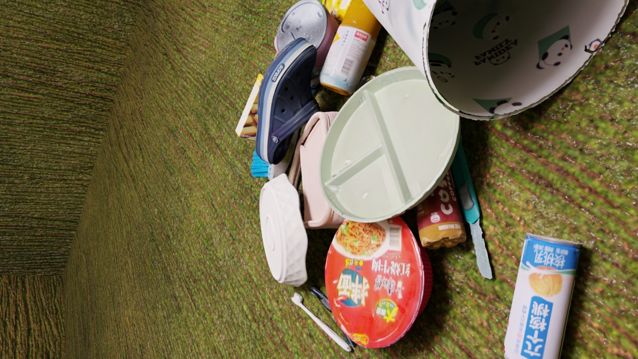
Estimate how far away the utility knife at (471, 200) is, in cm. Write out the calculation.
Opposite edges: (455, 153), (489, 279)
Real span parallel to the image plane ≈ 16.7 cm
Apparent span = √((489 - 455)² + (279 - 153)²) = 131 px
Focal length ≈ 460 px
Depth = focal length · real span / apparent span = 460 · 16.7 / 131 = 58.6 cm
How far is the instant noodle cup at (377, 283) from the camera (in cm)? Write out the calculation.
Opposite edges: (377, 221), (377, 348)
Real span parallel to the image plane ≈ 18.0 cm
Apparent span = 348 - 221 = 127 px
Depth = focal length · real span / apparent span = 460 · 18.0 / 127 = 65.2 cm
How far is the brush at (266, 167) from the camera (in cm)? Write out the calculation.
Opposite edges: (317, 84), (254, 177)
Real span parallel to the image plane ≈ 23.0 cm
Apparent span = √((317 - 254)² + (177 - 84)²) = 112 px
Depth = focal length · real span / apparent span = 460 · 23.0 / 112 = 94.5 cm
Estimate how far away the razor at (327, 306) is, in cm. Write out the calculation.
Opposite edges: (312, 285), (355, 346)
Real span parallel to the image plane ≈ 12.5 cm
Apparent span = √((355 - 312)² + (346 - 285)²) = 75 px
Depth = focal length · real span / apparent span = 460 · 12.5 / 75 = 76.7 cm
